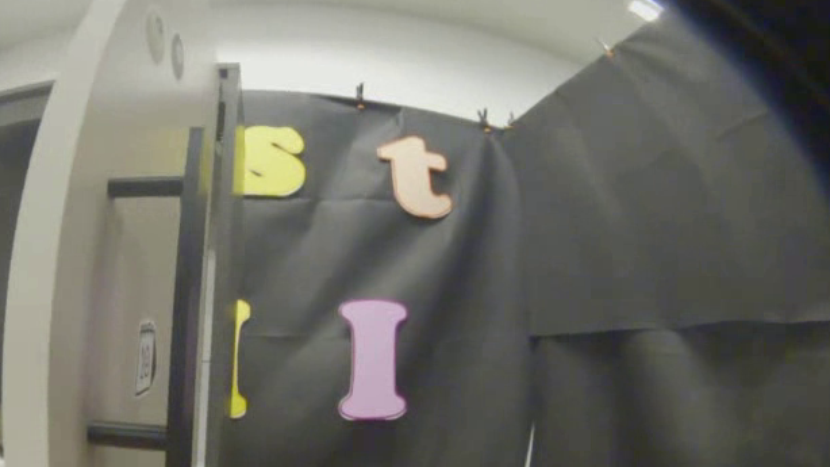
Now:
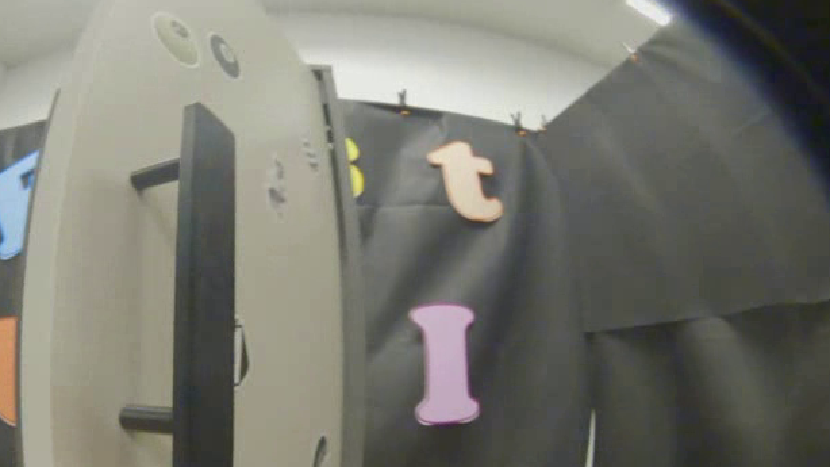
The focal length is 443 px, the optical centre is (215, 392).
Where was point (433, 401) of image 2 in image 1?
[357, 396]
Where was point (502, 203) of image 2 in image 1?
[451, 200]
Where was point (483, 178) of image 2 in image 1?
[434, 174]
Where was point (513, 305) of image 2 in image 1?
[453, 304]
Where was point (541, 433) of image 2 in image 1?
[474, 435]
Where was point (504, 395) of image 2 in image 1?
[438, 395]
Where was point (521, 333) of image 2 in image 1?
[459, 333]
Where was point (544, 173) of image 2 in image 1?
[503, 172]
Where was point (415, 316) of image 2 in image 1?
[345, 310]
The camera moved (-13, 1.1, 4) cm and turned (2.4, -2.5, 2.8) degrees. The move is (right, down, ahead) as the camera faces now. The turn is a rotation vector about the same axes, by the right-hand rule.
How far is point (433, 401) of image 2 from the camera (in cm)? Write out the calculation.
Same point in image 1: (357, 396)
Lens distortion: too large to triangulate
Depth by eye ≈ 94.2 cm
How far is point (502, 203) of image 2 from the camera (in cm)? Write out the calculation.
Same point in image 1: (451, 200)
Lens distortion: too large to triangulate
Depth by eye ≈ 91.1 cm
